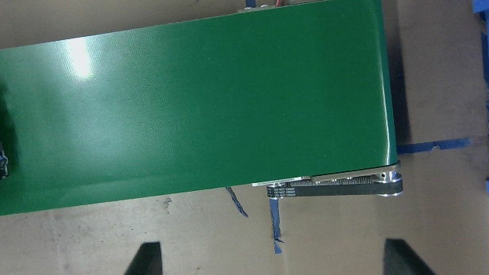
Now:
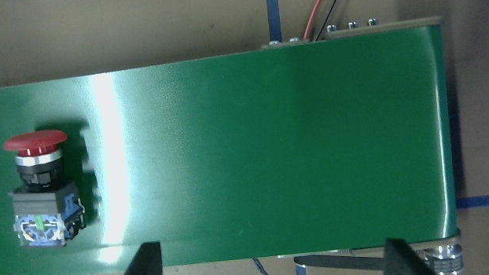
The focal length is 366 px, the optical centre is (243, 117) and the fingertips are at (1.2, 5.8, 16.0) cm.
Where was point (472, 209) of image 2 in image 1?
[417, 154]
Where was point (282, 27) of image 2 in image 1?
[257, 1]
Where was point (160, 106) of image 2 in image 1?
[140, 62]
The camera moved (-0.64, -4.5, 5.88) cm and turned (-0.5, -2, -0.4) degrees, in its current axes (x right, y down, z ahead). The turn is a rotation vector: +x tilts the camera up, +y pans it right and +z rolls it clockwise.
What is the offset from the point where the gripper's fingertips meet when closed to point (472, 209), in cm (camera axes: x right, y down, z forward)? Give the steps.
In image 1: (417, 154)
Lens distortion: small
Without the rotation = (417, 154) rotated by (0.5, 2, 0.4) degrees = (433, 153)
Shift in y = 153 − 209 = -56 px
Pixels from centre = 153 − 117 = 36 px
Depth = (focal length × move down − pixels from centre × move ahead) / shift = (366 × (-4.5) − 36 × 5.88) / (-56) = (-1647 − 211.68) / (-56) = -1858.68 / (-56) = 33.2 cm
Right of the camera = (x − centre x) × depth / focal length = (472 − 243) × 33.2 / 366 = 20.8 cm
Down from the camera = (y − centre y) × depth / focal length = (209 − 117) × 33.2 / 366 = 8.3 cm
Offset = (right, down, depth) − fingertips = (20.8, 8.3, 33.2) − (1.2, 5.8, 16.0) = (19.6, 2.5, 17.2) cm
Between the fingers? no
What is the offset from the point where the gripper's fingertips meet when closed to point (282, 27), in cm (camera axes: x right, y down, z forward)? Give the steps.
In image 1: (257, 1)
Lens distortion: small
Without the rotation = (257, 1) rotated by (0.5, 2, 0.4) degrees = (271, -3)
Shift in y = -3 − 27 = -30 px
Pixels from centre = -3 − 117 = -120 px
Depth = (focal length × move down − pixels from centre × move ahead) / shift = (366 × (-4.5) − (-120) × 5.88) / (-30) = (-1647 − (-705.6)) / (-30) = -941.4 / (-30) = 31.4 cm
Right of the camera = (x − centre x) × depth / focal length = (282 − 243) × 31.4 / 366 = 3.3 cm
Down from the camera = (y − centre y) × depth / focal length = (27 − 117) × 31.4 / 366 = -7.7 cm
Offset = (right, down, depth) − fingertips = (3.3, -7.7, 31.4) − (1.2, 5.8, 16.0) = (2.1, -13.5, 15.4) cm
Between the fingers? no
